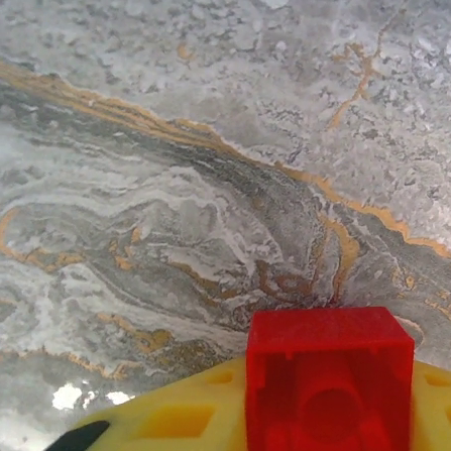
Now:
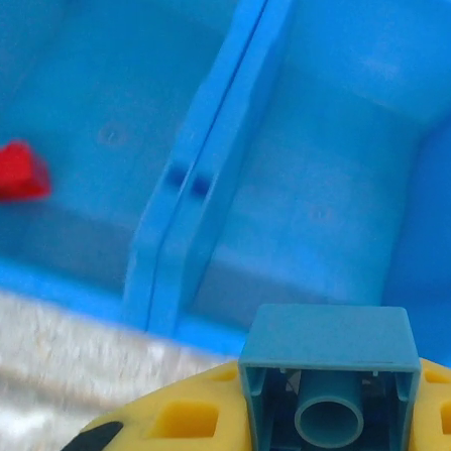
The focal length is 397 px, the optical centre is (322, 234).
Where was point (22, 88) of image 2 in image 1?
out of view
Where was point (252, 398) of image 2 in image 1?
on the gripper
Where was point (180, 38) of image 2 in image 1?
out of view
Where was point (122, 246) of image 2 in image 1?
out of view
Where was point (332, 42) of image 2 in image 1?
out of view
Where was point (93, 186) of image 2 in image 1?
out of view
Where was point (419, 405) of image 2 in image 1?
on the gripper
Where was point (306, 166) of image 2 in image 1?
out of view
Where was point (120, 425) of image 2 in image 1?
on the gripper
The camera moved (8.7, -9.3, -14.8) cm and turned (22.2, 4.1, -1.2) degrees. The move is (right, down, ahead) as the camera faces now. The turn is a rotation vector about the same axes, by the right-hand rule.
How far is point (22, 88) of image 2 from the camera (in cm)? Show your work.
Same point in image 1: out of view, so can't triangulate
Depth ≈ 25.5 cm
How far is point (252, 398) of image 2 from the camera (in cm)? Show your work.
Same point in image 1: it moves with the camera, so can't triangulate
Depth ≈ 6.9 cm
